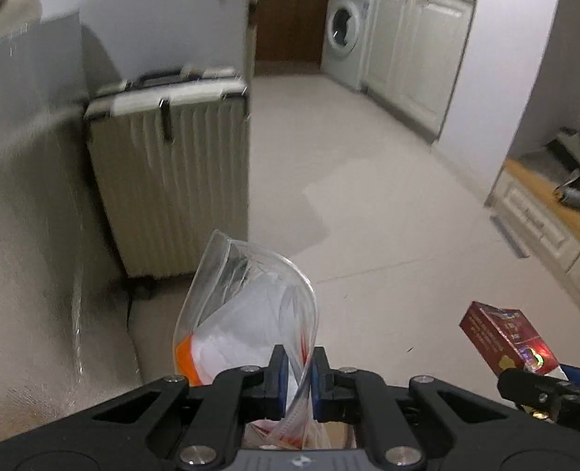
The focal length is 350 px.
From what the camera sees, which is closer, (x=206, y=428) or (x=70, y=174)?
(x=206, y=428)

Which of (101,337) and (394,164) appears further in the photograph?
(394,164)

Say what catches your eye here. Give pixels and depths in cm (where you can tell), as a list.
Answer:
- washing machine (347, 30): 216.7 cm
- pack (506, 333): 18.1 cm
- ribbed cream suitcase (171, 185): 71.8 cm
- clear plastic bag (250, 300)

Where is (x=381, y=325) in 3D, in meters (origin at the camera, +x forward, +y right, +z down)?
(0.890, 0.245, 0.239)

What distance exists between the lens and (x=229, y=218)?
834 millimetres

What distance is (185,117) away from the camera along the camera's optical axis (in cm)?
62.9

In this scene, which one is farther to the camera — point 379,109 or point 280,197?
point 379,109

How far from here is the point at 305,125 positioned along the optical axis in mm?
1803

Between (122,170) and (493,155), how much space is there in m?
1.398

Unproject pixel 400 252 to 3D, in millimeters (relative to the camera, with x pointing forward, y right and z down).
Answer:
(1113, 366, 52)

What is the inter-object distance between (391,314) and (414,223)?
1.473 ft

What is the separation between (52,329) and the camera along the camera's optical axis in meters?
0.336

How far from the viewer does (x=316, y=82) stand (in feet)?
8.131

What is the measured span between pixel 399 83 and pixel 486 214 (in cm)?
98.6

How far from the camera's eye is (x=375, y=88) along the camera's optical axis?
211.3 centimetres

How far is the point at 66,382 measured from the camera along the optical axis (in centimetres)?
32.4

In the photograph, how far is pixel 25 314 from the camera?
27.6 centimetres

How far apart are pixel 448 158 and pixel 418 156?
0.155 meters
